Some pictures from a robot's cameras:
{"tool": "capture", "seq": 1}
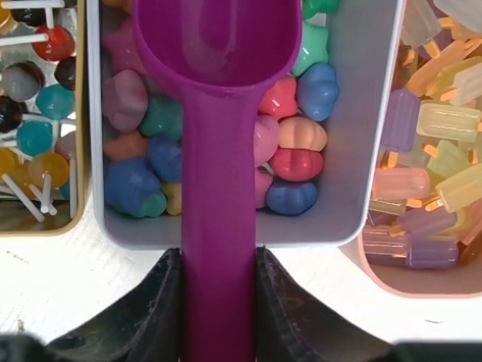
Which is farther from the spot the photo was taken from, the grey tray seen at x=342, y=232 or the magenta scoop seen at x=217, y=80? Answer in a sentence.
Of the pair the grey tray seen at x=342, y=232 and the magenta scoop seen at x=217, y=80, the one farther out is the grey tray.
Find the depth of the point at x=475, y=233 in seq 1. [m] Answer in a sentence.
The distance between the lens and the point at x=475, y=233 in seq 1 is 0.22 m.
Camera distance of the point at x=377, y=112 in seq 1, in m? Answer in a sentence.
The picture puts the point at x=377, y=112 in seq 1 at a depth of 0.16 m.
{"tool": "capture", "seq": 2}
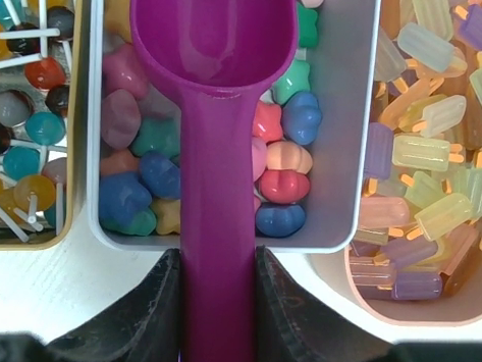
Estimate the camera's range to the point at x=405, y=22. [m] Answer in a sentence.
Measured from the camera, the point at x=405, y=22 is 0.21 m away.
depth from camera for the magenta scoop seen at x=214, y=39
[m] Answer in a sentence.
The magenta scoop seen at x=214, y=39 appears at a camera distance of 0.14 m.
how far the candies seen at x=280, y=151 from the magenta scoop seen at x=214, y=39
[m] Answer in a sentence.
The distance from the candies seen at x=280, y=151 to the magenta scoop seen at x=214, y=39 is 0.06 m.
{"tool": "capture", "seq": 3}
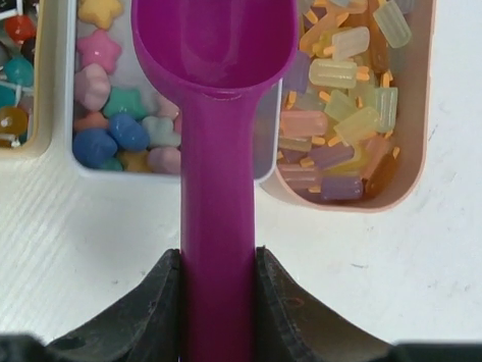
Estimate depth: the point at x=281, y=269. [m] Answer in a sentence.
Along the camera's viewing axis, the point at x=281, y=269 is 0.12 m out.
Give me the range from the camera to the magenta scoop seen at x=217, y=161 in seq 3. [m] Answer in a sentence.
Looking through the camera, the magenta scoop seen at x=217, y=161 in seq 3 is about 0.13 m away.
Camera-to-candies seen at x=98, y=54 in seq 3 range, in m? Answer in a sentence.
The camera depth at the candies seen at x=98, y=54 in seq 3 is 0.23 m.
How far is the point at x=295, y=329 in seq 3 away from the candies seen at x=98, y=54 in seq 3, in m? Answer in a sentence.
As the crow flies, the point at x=295, y=329 in seq 3 to the candies seen at x=98, y=54 in seq 3 is 0.19 m.
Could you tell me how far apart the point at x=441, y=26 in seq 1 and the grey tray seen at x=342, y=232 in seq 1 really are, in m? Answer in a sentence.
distance from the point at x=441, y=26 in seq 1 to the grey tray seen at x=342, y=232 in seq 1 is roughly 0.10 m
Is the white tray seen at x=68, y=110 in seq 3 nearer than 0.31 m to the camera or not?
Yep.
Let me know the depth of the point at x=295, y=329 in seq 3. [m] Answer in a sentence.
The distance from the camera to the point at x=295, y=329 in seq 3 is 0.08 m.
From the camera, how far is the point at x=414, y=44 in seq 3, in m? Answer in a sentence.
Relative to the camera, the point at x=414, y=44 in seq 3 sits at a depth of 0.27 m.
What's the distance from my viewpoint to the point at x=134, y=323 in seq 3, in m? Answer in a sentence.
From where the picture was taken, the point at x=134, y=323 in seq 3 is about 0.08 m away.
